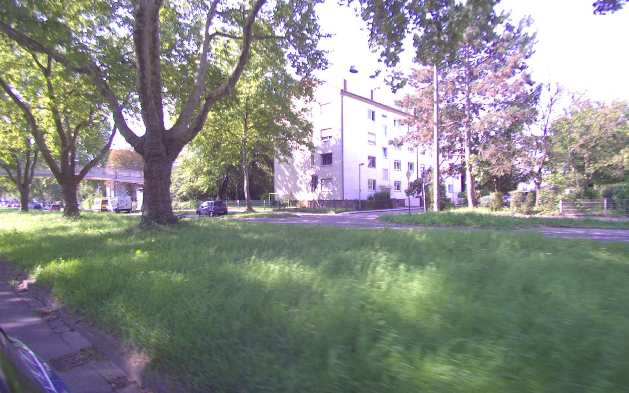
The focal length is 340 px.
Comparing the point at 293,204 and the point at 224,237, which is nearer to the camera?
the point at 224,237

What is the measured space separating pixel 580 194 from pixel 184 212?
74.6ft

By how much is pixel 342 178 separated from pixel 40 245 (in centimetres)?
2995

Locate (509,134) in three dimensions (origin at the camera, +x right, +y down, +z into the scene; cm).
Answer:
(1494, -463, 2632)

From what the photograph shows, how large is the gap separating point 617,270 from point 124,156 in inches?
3247

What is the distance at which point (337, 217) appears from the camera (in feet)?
88.1

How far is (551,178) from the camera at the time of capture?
107ft

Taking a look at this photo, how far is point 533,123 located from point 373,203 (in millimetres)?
16013

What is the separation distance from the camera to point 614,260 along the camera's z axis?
15.7ft

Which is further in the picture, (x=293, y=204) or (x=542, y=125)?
(x=293, y=204)

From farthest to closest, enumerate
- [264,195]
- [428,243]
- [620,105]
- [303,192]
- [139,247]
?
1. [264,195]
2. [303,192]
3. [620,105]
4. [139,247]
5. [428,243]

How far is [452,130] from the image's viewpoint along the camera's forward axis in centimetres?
2923

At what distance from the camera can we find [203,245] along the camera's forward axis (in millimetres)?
7980

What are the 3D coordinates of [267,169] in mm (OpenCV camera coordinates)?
(-8259, -4528, 59272)

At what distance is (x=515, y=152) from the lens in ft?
78.6

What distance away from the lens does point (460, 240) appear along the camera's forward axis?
7171 millimetres

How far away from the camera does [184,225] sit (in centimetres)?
1101

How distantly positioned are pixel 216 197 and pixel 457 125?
131 feet

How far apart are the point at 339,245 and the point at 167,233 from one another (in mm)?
5589

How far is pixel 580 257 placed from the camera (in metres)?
5.09

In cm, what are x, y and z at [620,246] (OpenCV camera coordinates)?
(516, 82, 580)

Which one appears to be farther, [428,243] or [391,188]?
[391,188]

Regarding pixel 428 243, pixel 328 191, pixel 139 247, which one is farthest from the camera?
pixel 328 191
